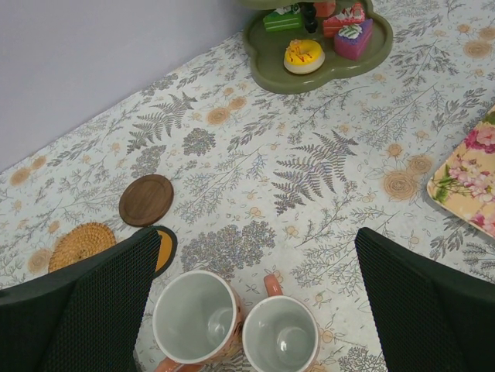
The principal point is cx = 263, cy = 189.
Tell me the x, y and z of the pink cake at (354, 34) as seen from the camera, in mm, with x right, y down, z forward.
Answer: (148, -253, 540)
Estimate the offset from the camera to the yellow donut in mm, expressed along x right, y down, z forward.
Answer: (68, -230, 555)
